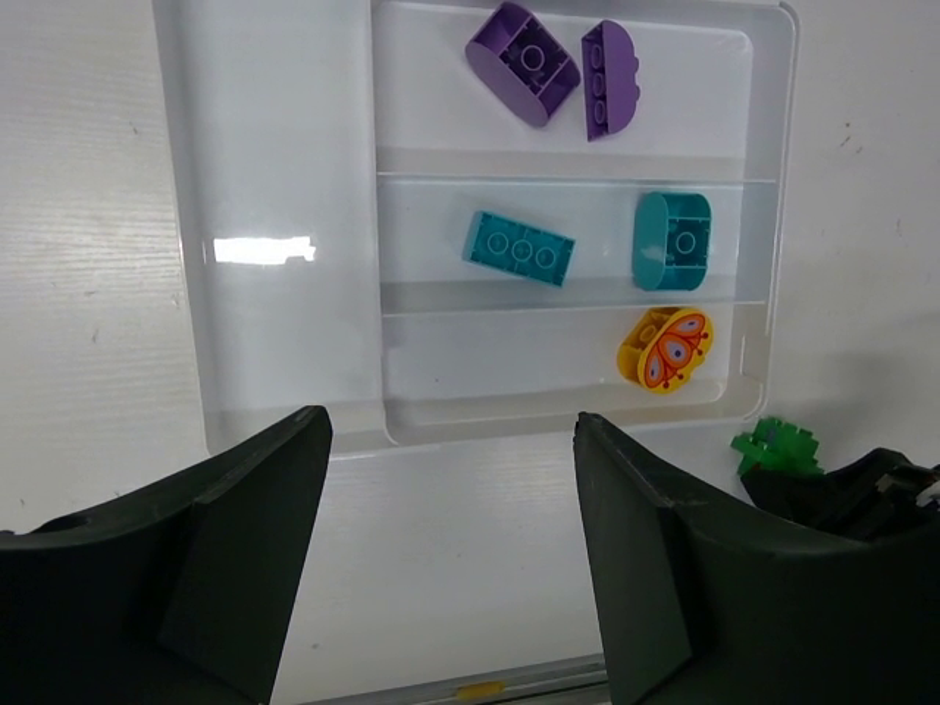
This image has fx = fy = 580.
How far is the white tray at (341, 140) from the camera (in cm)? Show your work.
Real size ≈ 37.6 cm
Opposite edges: (181, 225), (779, 225)
Size in pixels = 779 - 181 = 598 px
Distance from the camera = focal length · real size / size in pixels = 580 · 37.6 / 598 = 36.5 cm
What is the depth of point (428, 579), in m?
0.41
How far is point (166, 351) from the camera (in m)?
0.34
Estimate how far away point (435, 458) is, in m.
0.40
